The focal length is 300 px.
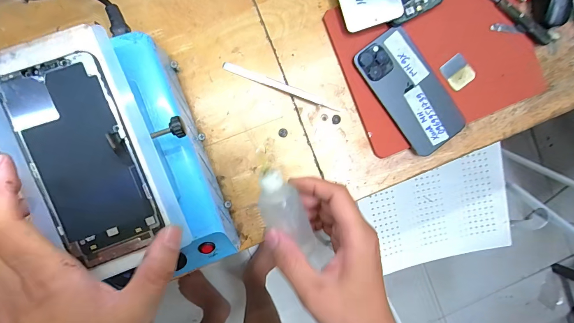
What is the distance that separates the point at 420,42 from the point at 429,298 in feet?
3.525

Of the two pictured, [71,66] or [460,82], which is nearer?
[71,66]

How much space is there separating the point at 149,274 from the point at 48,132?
0.446 ft

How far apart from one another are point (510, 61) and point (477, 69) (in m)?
0.039

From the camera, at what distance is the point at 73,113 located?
22.9 centimetres

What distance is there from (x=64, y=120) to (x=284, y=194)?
0.179m

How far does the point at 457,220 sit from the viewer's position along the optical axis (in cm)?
71.3

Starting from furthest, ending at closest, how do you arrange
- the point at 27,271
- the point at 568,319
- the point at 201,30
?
1. the point at 568,319
2. the point at 201,30
3. the point at 27,271

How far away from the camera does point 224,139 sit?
378mm

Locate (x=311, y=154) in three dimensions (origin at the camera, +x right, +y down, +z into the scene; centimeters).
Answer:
(3.2, -0.9, 38.8)

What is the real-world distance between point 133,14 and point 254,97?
0.557 ft

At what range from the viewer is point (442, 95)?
38.0cm

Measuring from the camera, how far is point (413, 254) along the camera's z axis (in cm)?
71.1

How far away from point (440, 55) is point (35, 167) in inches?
17.39

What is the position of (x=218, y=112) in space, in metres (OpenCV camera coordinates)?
(-0.085, -0.061, 0.375)

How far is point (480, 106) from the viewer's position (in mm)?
393

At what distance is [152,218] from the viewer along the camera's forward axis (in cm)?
23.8

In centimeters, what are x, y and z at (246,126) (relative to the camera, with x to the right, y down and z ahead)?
(-5.2, -4.4, 37.9)

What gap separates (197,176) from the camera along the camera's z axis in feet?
0.987

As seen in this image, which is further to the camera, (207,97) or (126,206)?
(207,97)

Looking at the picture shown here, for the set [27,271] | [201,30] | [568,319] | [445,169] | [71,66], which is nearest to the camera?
[27,271]

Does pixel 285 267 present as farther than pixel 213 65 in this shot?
No

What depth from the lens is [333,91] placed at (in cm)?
38.4
